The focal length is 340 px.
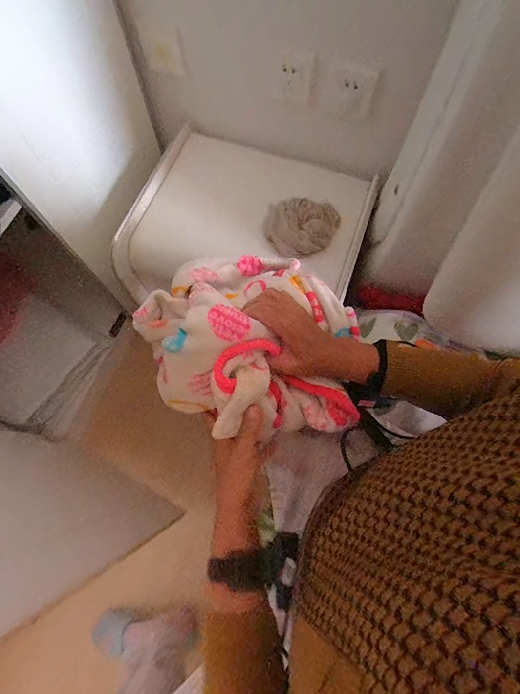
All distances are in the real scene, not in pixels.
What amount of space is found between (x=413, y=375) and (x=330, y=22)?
59.3cm

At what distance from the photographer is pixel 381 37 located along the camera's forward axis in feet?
1.617

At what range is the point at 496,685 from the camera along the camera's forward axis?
5.85 inches

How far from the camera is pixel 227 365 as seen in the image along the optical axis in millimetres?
390

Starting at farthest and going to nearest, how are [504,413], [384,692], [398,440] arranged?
1. [398,440]
2. [504,413]
3. [384,692]

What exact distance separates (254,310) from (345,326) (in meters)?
0.144

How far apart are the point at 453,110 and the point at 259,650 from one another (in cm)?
60.5

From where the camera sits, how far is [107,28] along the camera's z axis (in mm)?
638

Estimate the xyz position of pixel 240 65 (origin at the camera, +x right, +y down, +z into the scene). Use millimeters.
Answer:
(-39, -566, 682)

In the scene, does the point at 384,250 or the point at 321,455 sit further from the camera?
the point at 384,250

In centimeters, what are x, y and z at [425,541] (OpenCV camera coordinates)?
(11.3, 13.3, 23.2)

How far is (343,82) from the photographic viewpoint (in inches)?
24.36

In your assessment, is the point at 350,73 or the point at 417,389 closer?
the point at 417,389

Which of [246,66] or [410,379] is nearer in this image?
[410,379]

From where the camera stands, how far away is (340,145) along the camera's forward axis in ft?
2.430

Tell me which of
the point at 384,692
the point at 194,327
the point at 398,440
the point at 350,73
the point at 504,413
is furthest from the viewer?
the point at 350,73

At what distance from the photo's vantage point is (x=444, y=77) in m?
0.407

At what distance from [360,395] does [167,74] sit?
0.793 m

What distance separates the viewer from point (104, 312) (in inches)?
39.30

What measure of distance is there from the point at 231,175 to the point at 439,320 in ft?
1.789

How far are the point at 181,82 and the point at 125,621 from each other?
1.281 meters

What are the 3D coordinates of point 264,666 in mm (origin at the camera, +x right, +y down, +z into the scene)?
(4, 286, 304)

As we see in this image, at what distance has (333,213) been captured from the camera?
70.9 cm
